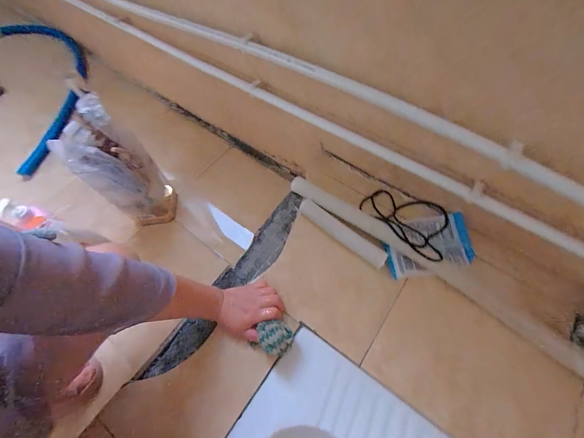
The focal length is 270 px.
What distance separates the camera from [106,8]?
28.44 inches

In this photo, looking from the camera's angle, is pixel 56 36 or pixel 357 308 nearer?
pixel 357 308

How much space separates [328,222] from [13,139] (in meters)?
1.29

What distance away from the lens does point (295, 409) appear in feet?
1.40

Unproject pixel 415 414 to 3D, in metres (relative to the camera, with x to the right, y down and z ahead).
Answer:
(0.191, 0.301, 0.421)

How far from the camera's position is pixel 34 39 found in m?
1.20

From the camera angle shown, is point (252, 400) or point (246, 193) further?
point (246, 193)

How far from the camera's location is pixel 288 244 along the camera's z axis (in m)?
0.55

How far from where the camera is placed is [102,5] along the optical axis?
0.72 m

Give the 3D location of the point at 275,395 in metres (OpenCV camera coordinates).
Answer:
(-0.026, 0.283, 0.437)

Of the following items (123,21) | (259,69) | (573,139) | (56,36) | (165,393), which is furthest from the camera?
(56,36)

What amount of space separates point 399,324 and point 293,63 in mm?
487

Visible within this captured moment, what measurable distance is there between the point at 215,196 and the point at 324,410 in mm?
719

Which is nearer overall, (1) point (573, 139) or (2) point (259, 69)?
(1) point (573, 139)

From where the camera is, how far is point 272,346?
1.371 ft

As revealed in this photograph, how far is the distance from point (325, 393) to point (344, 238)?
267 mm

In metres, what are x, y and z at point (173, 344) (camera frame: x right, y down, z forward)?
(-0.210, 0.223, 0.485)

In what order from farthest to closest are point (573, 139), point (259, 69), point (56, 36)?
point (56, 36)
point (259, 69)
point (573, 139)

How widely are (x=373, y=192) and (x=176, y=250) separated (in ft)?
1.89

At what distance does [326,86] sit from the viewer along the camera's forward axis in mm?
469

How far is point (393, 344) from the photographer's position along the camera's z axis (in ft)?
1.51

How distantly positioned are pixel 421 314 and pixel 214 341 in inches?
14.34

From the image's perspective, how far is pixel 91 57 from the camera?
1143mm
